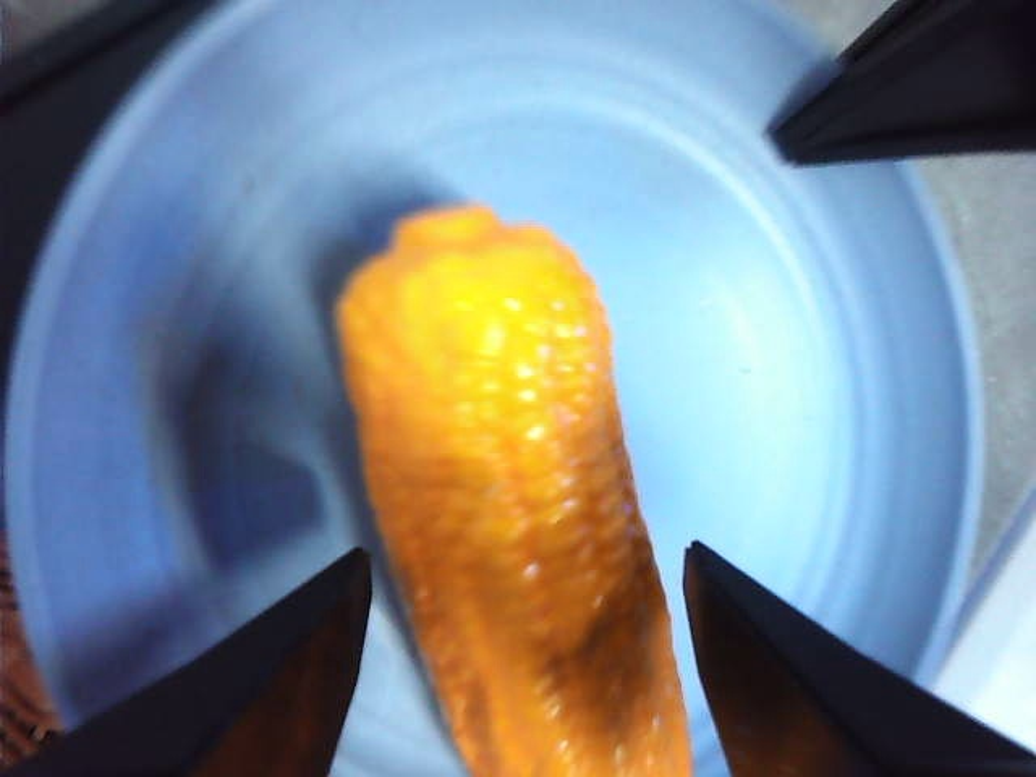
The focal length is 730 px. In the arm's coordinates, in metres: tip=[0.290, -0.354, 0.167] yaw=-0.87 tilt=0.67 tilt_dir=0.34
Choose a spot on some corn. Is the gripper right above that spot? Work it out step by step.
Corn: at (504, 518)
Where the gripper would land: (528, 566)
Offset right in the image ≈ -0.004 m
Offset up in the image ≈ 0.007 m
Image right, in the arm's axes = (cos(yaw), sin(yaw)) = (cos(-0.87), sin(-0.87)) = (0.645, -0.764)
Image up, in the arm's axes = (-sin(yaw), cos(yaw)) = (0.764, 0.645)
Move = offset right · image right + offset up · image up = -0.004 · (0.645, -0.764) + 0.007 · (0.764, 0.645) = (0.003, 0.008) m
Target = tip + move = (0.290, -0.354) + (0.003, 0.008) = (0.293, -0.346) m
Length of the move = √(0.003² + 0.008²) = 0.009 m
Lined up (within 0.02 m)? 0.009 < 0.02, so yes
